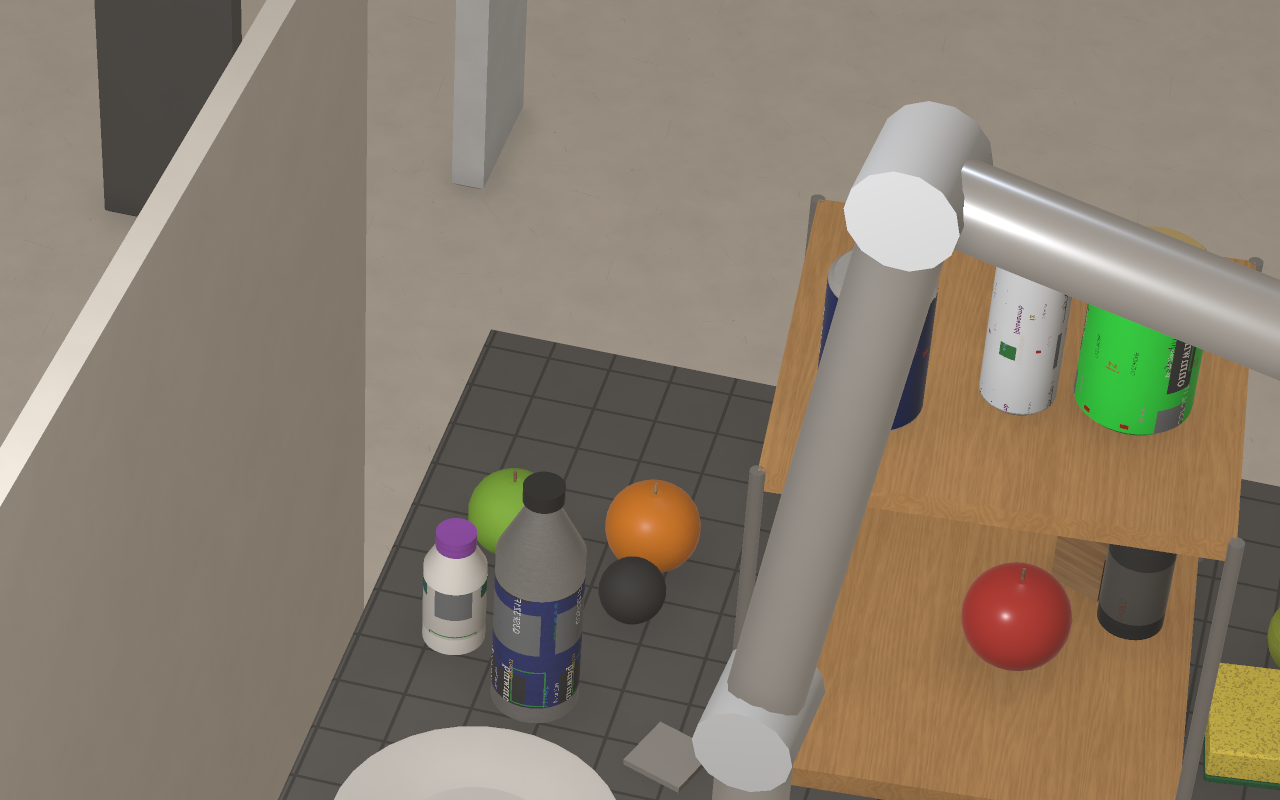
> Depth to the ball at x=632, y=590, please. Answer in meters. Round it. Just the number.
2.7
> Depth to the bottle at x=538, y=607, please. Answer in meters. Round it. Just the number.
2.6
> Depth to the tile at x=665, y=757, please. Answer in meters. Round it. Just the number.
2.7
> Depth to the spot at pixel x=752, y=481, please. Answer in meters. Round it. Just the number.
2.5
> Depth to the spot at pixel x=1035, y=403, please. Answer in meters. Round it. Just the number.
2.5
> Depth to the spot at pixel x=499, y=193, please. Answer in meters. Round it. Just the number.
4.4
> Give the depth of the spot at pixel x=1097, y=741 relative to the camera. Answer in meters. Round it. Just the number.
2.7
> Out of the spot at pixel x=285, y=315 and the spot at pixel x=1240, y=50, which is closer in?
spot at pixel x=285, y=315
